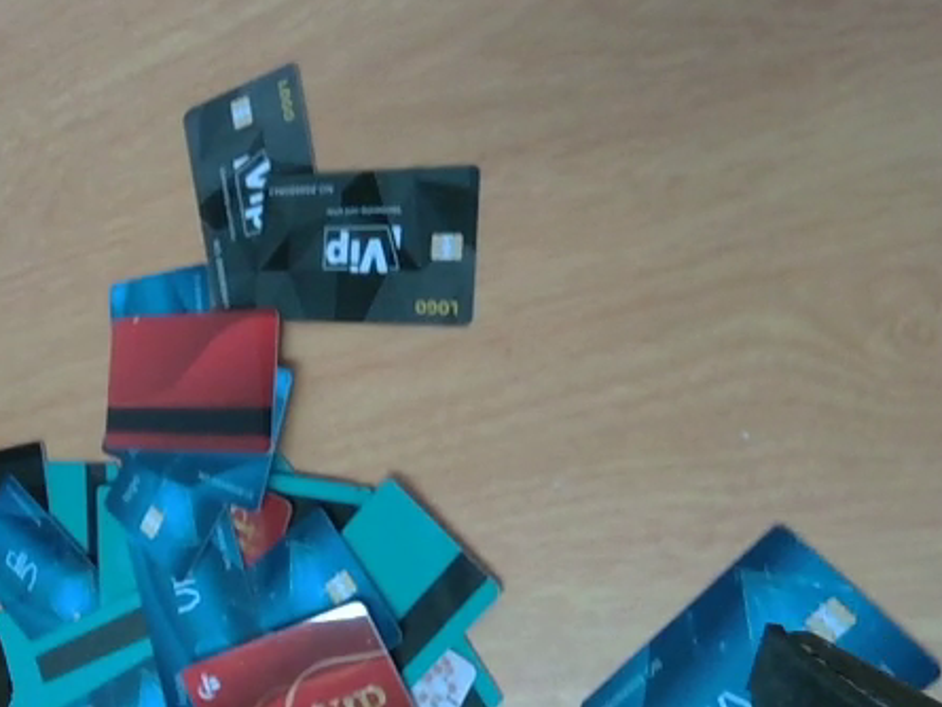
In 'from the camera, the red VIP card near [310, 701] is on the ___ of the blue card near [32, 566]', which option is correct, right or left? Right.
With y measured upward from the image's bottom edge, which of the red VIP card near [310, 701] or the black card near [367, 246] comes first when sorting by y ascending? The red VIP card.
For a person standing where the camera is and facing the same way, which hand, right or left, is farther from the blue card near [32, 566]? Right.
